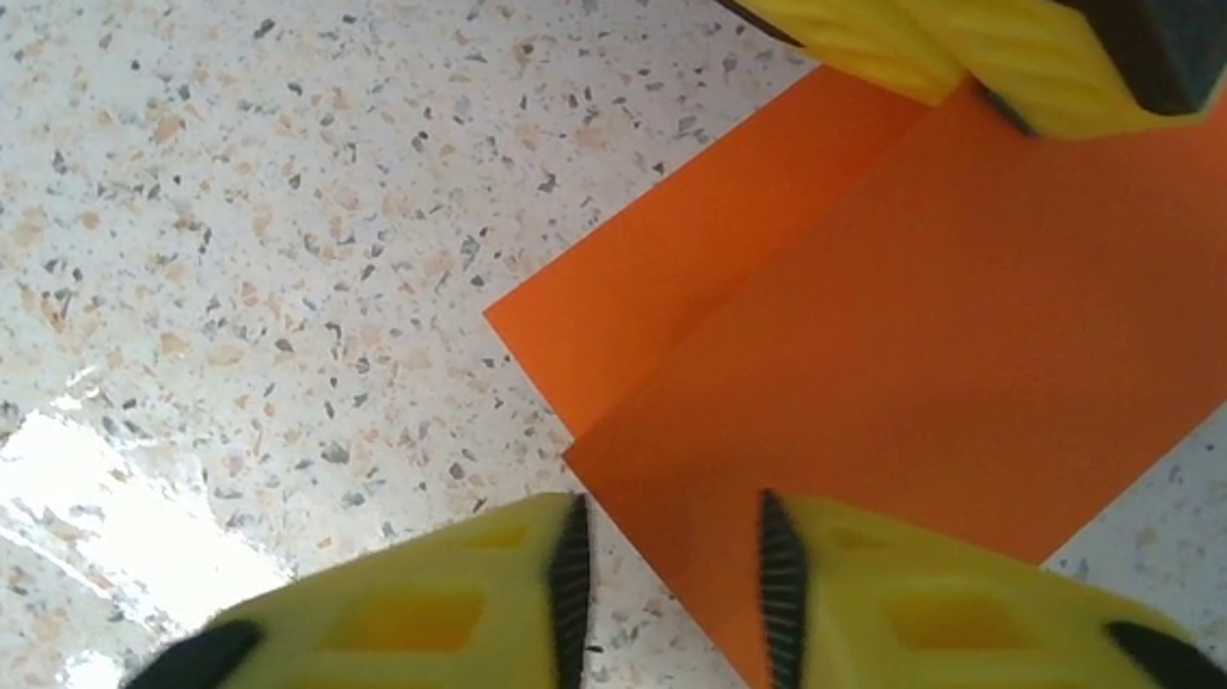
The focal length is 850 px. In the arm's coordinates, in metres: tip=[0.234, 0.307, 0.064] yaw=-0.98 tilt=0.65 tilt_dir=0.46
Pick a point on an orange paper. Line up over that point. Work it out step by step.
Orange paper: at (994, 333)
Going straight down, the gripper lands at: (669, 523)
Error right in the picture ≈ 0.043 m
Error up in the picture ≈ 0.023 m
Picture right, in the arm's axes = (cos(yaw), sin(yaw)) = (cos(-0.98), sin(-0.98)) = (0.557, -0.830)
Picture up, in the arm's axes = (-sin(yaw), cos(yaw)) = (0.830, 0.557)
Move = error right · picture right + error up · picture up = 0.043 · (0.557, -0.830) + 0.023 · (0.830, 0.557) = (0.043, -0.023) m
Goal = tip + move = (0.234, 0.307) + (0.043, -0.023) = (0.277, 0.284) m
Length of the move = √(0.043² + (-0.023)²) = 0.049 m
Lined up before the move (within 0.02 m)? 0.049 ≥ 0.02, so no
